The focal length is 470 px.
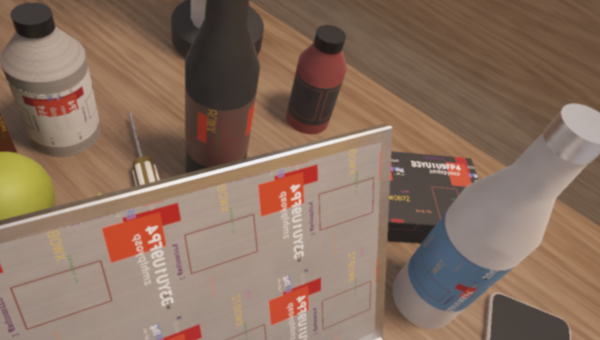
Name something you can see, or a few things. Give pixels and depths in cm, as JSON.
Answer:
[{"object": "bottle", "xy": [318, 81], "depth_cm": 47.5}]

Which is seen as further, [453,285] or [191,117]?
[191,117]

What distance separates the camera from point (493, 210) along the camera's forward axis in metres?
0.304

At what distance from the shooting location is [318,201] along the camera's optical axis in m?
0.304

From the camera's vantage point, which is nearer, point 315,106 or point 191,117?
point 191,117

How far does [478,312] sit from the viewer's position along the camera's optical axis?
1.433 feet

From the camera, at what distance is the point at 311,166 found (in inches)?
11.42

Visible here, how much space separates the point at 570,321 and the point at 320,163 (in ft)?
1.055

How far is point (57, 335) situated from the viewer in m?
0.252

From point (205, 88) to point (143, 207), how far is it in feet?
0.454

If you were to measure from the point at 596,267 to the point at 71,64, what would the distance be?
1.787ft

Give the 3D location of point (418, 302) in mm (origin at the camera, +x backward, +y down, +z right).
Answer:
(-395, 110, 98)

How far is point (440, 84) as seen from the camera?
655 millimetres

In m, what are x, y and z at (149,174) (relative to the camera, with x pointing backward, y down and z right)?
(-0.436, 0.004, -0.141)

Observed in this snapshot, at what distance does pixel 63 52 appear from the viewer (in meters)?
0.387

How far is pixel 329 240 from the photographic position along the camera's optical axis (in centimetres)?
32.2

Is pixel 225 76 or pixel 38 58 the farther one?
pixel 38 58

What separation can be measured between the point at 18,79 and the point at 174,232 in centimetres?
22.6
